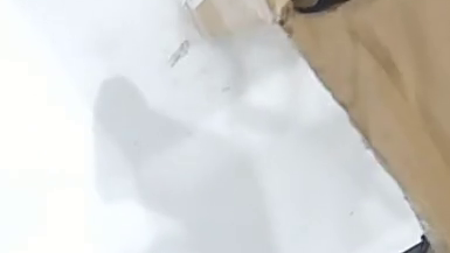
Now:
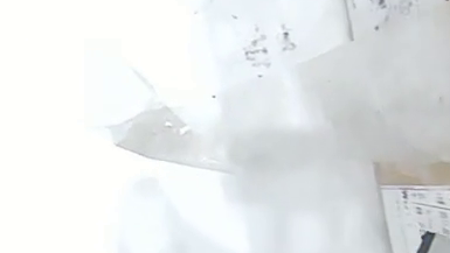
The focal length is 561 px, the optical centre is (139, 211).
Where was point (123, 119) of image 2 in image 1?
out of view
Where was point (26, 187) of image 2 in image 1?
out of view
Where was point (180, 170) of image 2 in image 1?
out of view
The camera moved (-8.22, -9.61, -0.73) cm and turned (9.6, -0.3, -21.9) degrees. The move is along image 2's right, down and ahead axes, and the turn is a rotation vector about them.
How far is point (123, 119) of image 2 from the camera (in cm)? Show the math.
Match in image 1: out of view, so can't triangulate
Estimated depth ≈ 27.5 cm
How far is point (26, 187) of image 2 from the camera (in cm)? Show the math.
Match in image 1: out of view, so can't triangulate
Estimated depth ≈ 28.3 cm
